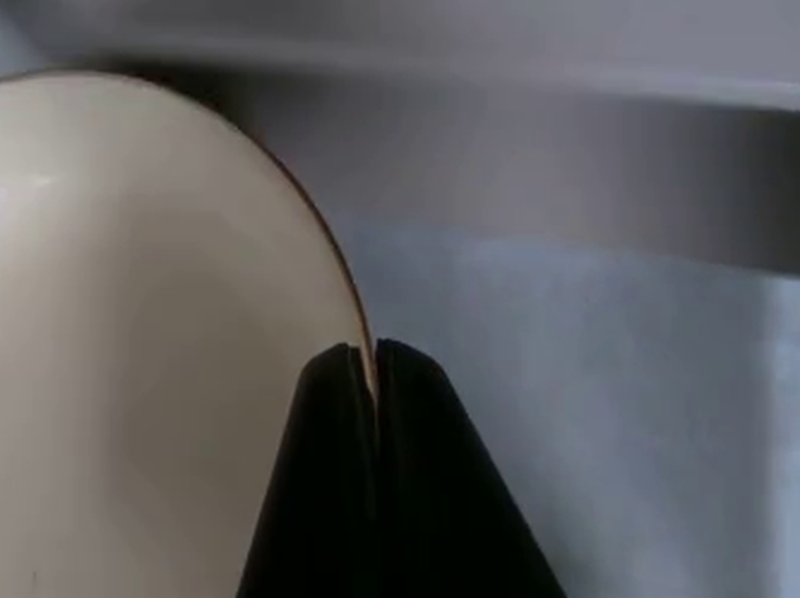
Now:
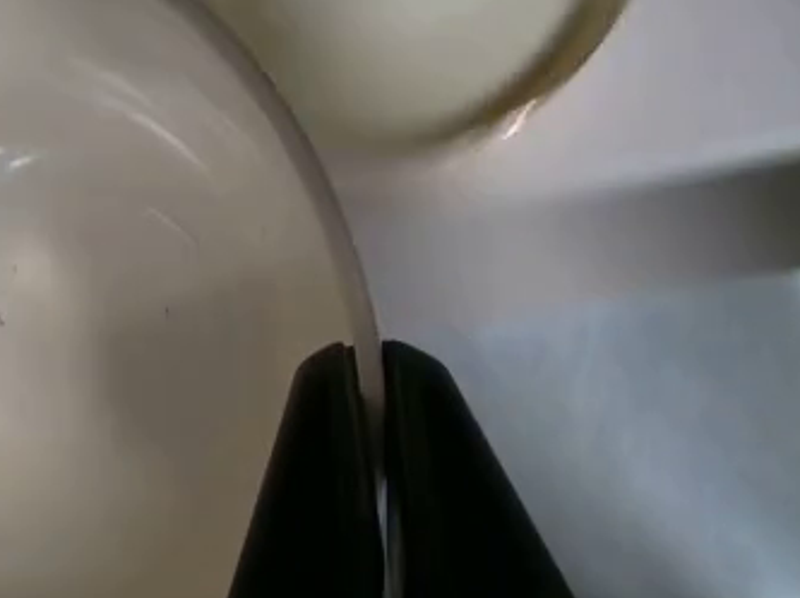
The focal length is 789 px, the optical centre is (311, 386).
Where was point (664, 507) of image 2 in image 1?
[576, 465]
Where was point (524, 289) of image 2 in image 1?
[517, 218]
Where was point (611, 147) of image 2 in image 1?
[658, 56]
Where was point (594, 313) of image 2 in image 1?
[571, 268]
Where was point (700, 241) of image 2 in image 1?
[693, 219]
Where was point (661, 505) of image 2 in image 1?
[575, 462]
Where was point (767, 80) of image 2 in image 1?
out of view
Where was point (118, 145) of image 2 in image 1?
out of view
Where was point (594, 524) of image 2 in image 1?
[509, 463]
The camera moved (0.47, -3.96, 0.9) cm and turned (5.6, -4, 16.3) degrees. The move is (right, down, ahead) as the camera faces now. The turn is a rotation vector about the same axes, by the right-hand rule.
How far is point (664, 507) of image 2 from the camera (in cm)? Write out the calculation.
In image 1: (576, 465)
Lens distortion: small
With the camera's turn undone = (576, 465) rotated by (-5.6, 4, -16.3) degrees = (664, 457)
Shift in y = 457 − 507 = -50 px
Pixels from centre = 457 − 386 = 71 px
Depth = (focal length × move down − pixels from centre × move ahead) ÷ shift = (789 × (-3.96) − 71 × 0.9) ÷ (-50) = (-3124.44 − 63.9) ÷ (-50) = -3188.34 ÷ (-50) = 63.8 cm
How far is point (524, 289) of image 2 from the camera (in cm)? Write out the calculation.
In image 1: (517, 218)
Lens distortion: small
With the camera's turn undone = (517, 218) rotated by (-5.6, 4, -16.3) degrees = (527, 235)
Shift in y = 235 − 289 = -54 px
Pixels from centre = 235 − 386 = -151 px
Depth = (focal length × move down − pixels from centre × move ahead) ÷ shift = (789 × (-3.96) − (-151) × 0.9) ÷ (-54) = (-3124.44 − (-135.9)) ÷ (-54) = -2988.54 ÷ (-54) = 55.3 cm
